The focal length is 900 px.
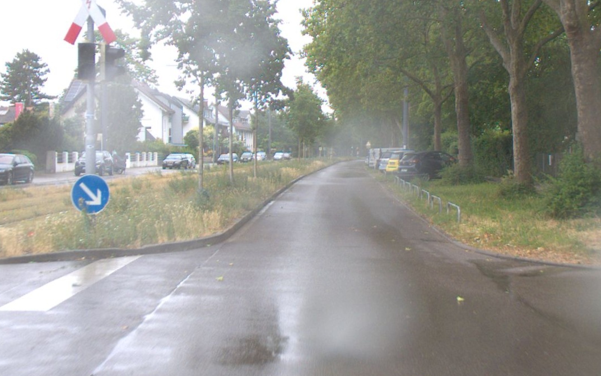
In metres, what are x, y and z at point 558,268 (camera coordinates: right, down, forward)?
(3.77, 1.12, 13.12)

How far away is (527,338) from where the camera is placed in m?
7.71

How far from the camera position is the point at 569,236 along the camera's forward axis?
15290 millimetres

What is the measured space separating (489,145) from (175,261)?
41220mm

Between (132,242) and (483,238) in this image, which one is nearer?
(132,242)

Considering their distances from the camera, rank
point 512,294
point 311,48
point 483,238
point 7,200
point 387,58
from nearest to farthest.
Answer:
point 512,294
point 483,238
point 7,200
point 387,58
point 311,48

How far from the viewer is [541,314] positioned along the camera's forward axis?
888 centimetres

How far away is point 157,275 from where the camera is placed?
47.3 feet

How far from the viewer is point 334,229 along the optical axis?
1942 cm

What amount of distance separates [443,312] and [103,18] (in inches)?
307

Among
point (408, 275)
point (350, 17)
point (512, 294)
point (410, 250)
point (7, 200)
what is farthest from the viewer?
point (350, 17)

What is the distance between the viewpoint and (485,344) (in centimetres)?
747

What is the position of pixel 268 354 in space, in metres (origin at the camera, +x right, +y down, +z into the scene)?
(-0.49, 2.47, 14.25)

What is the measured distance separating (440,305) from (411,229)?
34.3 feet

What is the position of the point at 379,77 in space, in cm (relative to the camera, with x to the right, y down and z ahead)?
(500, -667, 5688)

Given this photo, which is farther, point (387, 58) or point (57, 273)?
point (387, 58)

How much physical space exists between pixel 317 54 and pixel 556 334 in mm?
43460

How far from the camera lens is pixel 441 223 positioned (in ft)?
68.1

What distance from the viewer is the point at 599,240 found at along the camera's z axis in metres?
15.6

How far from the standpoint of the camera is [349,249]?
15262mm

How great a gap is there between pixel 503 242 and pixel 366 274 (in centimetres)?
528

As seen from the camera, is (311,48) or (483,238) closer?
(483,238)

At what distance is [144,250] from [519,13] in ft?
60.3
